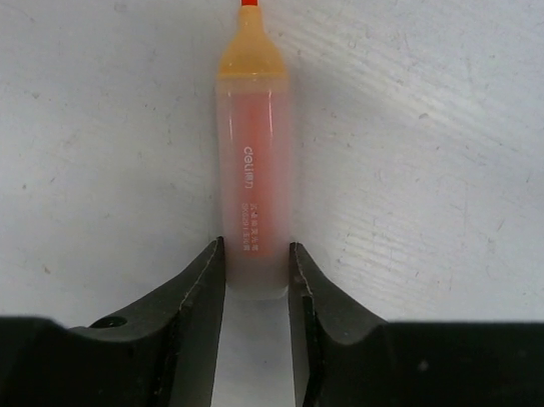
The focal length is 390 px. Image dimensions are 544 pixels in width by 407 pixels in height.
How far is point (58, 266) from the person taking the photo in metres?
0.156

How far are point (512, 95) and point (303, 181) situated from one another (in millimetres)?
77

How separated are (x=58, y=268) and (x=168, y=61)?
0.092 metres

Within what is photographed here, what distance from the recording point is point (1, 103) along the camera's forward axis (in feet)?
0.459

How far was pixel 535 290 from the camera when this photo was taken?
15.0cm

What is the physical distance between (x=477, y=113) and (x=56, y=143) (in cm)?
15.0

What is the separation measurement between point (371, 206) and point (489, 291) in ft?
0.193

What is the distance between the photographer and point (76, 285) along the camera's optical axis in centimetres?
15.7

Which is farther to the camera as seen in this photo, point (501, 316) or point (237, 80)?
point (501, 316)

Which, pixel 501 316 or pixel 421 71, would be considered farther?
pixel 501 316

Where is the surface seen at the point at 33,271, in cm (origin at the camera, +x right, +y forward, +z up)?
(-9.6, 15.7, -2.7)

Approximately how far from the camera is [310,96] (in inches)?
5.31

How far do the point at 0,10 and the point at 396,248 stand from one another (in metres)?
0.161

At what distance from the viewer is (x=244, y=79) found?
0.399ft

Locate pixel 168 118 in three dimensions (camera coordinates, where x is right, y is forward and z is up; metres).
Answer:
(-0.036, 0.139, 0.030)

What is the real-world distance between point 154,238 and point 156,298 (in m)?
0.063

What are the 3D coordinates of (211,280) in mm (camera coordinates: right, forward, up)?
(-17, 113, -22)

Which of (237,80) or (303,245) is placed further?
(303,245)

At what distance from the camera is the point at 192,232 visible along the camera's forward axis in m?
0.149

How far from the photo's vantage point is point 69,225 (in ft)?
0.495

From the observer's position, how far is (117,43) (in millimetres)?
133
